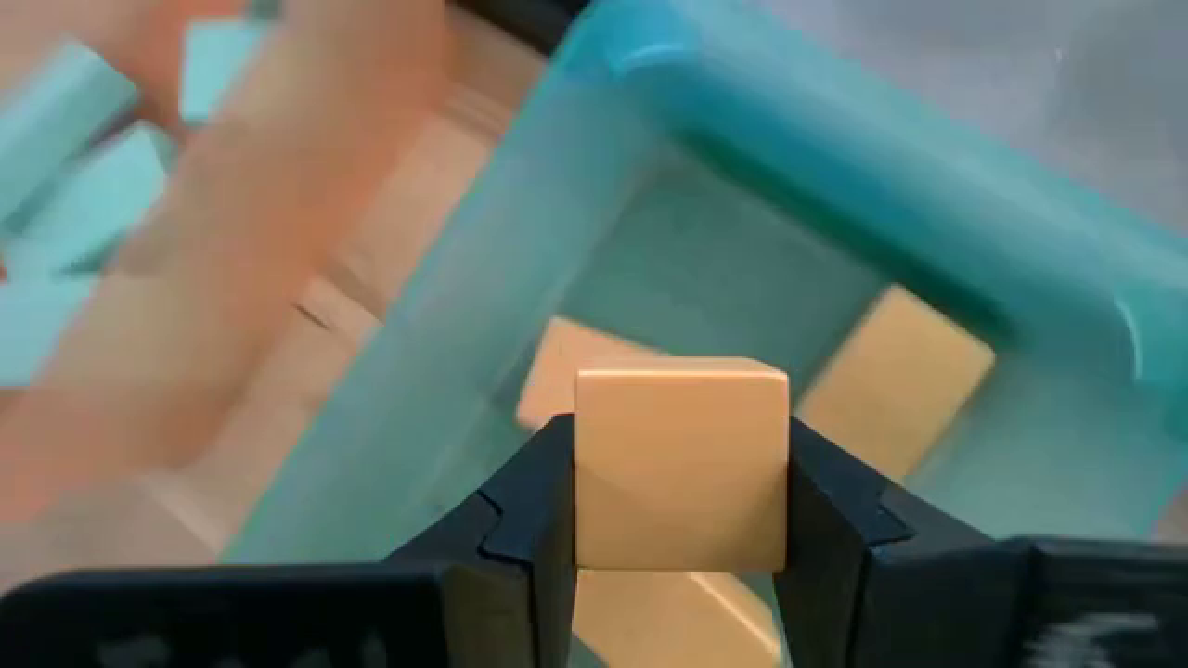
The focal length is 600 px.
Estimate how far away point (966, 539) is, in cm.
6.3
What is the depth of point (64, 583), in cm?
3.5
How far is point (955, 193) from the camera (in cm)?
12.9
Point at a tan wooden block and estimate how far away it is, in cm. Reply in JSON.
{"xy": [682, 416], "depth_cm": 8.2}
